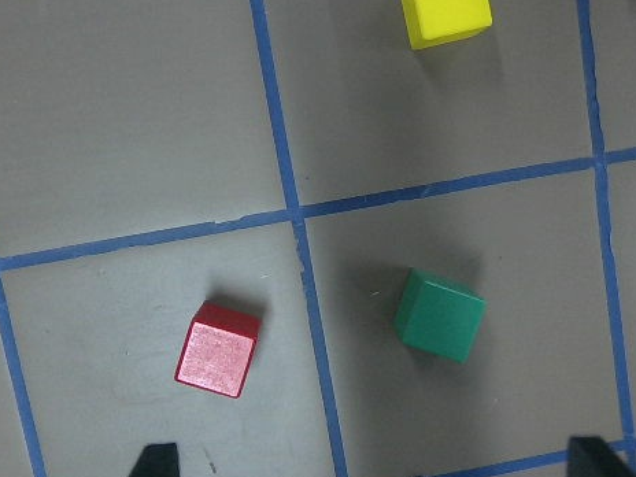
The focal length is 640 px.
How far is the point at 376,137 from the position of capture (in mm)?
484

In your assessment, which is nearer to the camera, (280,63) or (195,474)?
(280,63)

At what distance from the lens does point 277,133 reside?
0.48m

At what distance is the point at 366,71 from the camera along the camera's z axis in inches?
18.68

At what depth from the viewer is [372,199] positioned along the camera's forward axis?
49.3 cm

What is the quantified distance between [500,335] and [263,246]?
202mm

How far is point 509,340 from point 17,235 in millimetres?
392

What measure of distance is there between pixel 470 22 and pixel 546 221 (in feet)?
0.56

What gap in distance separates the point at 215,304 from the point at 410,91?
0.22 m

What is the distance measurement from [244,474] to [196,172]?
0.25 metres

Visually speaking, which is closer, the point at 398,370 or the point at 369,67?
the point at 369,67

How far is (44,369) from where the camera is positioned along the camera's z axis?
50.8cm

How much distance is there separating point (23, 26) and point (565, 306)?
46.2 centimetres

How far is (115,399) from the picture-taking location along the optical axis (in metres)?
0.52

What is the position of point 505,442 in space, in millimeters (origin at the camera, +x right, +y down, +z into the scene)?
(154, 168, 529)

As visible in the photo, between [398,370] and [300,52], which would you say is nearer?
[300,52]

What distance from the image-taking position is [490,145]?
1.599 feet

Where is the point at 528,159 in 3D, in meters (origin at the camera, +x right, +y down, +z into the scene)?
(0.162, -0.061, 0.490)

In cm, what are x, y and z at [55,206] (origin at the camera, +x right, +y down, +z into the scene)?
(-19.8, -2.4, 48.6)

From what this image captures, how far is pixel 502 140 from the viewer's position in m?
0.49

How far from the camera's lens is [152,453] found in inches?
5.39
